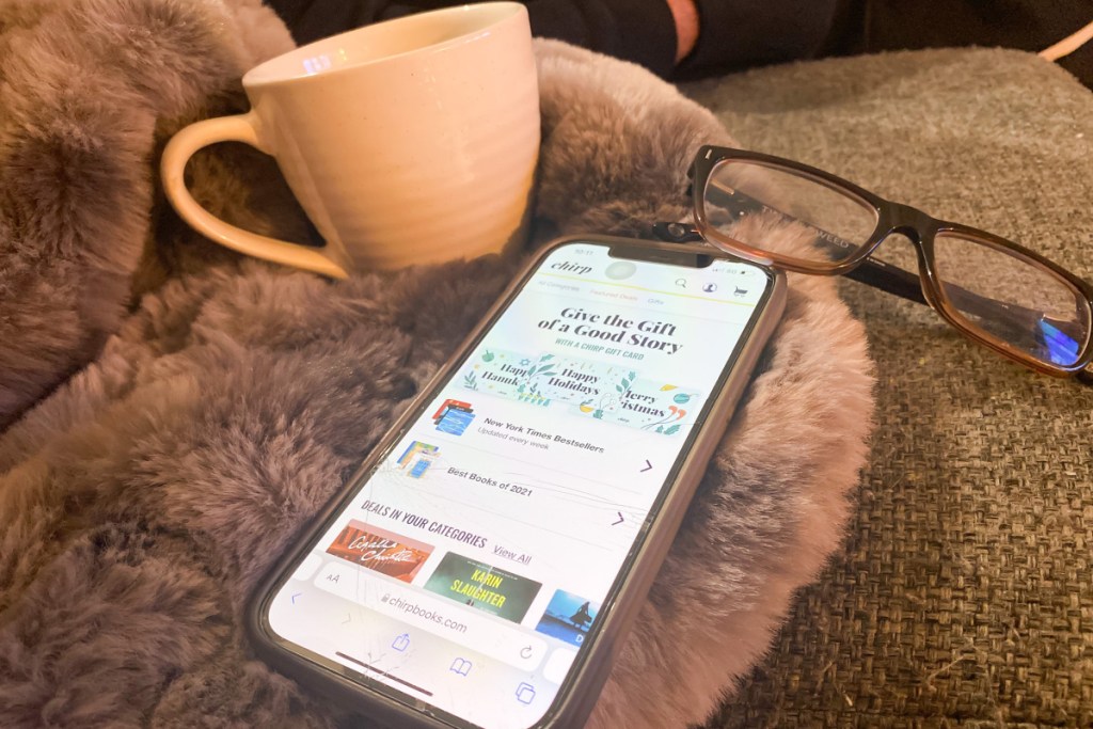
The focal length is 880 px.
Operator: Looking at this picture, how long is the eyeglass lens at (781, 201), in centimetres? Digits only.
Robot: 5.1
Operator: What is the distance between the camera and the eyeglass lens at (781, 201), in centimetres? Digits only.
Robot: 26.6
